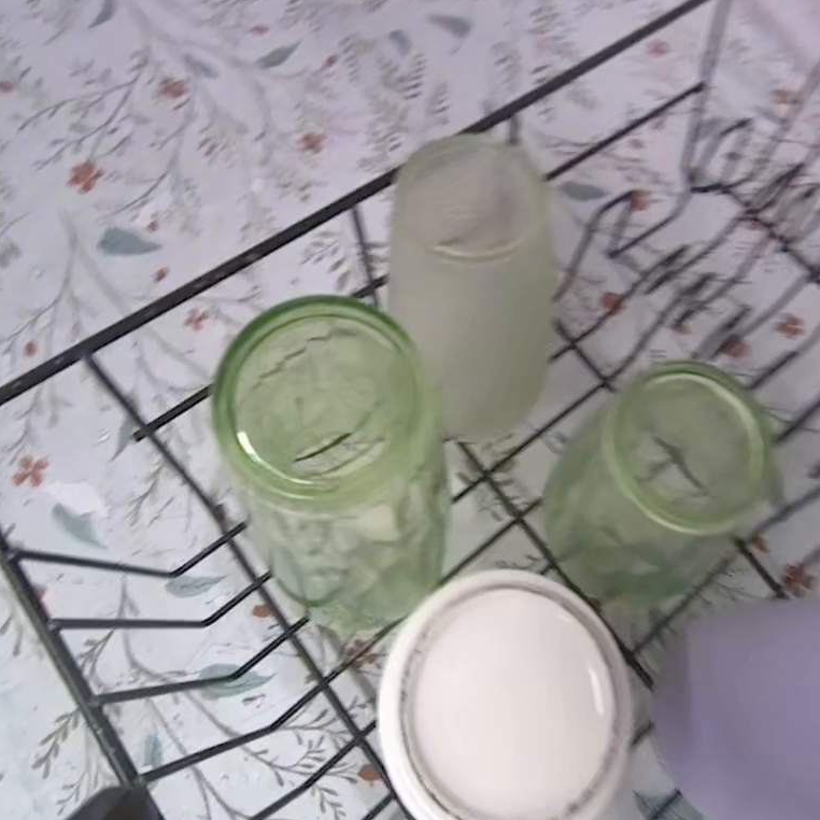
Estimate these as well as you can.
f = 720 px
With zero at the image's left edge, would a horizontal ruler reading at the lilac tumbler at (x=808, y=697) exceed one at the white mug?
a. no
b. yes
b.
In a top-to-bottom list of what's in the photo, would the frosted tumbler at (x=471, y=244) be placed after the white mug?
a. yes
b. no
b.
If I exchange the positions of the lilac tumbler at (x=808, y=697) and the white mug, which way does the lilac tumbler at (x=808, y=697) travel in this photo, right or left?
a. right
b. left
b.
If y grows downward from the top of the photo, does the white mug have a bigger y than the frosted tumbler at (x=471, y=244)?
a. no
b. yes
b.
